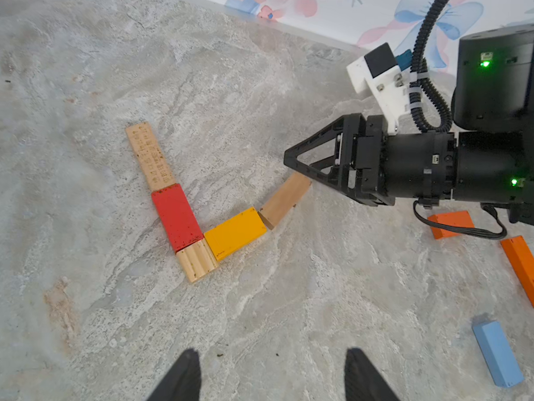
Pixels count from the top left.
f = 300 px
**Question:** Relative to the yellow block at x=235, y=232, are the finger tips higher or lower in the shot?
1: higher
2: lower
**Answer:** 2

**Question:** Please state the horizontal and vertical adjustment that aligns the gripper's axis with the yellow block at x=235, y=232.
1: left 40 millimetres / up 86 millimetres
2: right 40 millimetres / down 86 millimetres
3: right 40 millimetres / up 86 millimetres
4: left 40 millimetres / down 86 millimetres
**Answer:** 4

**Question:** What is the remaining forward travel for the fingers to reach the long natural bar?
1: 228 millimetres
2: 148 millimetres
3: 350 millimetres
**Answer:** 1

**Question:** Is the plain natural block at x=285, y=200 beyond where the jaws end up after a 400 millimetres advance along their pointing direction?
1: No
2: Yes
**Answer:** 1

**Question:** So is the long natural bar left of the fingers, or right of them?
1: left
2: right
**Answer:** 1

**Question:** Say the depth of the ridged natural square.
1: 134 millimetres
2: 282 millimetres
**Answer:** 2

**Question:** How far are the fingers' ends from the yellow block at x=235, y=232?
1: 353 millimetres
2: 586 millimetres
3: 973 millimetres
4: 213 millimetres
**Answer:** 4

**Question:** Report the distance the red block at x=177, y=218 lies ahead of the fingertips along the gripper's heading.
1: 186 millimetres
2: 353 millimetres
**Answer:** 1

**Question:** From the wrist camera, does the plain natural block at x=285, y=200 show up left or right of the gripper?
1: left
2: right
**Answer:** 2

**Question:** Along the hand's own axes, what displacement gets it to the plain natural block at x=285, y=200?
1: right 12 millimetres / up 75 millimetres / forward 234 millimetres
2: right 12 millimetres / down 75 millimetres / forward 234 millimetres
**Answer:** 2

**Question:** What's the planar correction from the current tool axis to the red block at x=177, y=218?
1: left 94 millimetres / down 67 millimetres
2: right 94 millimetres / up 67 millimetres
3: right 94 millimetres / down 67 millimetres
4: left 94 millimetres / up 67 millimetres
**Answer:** 1

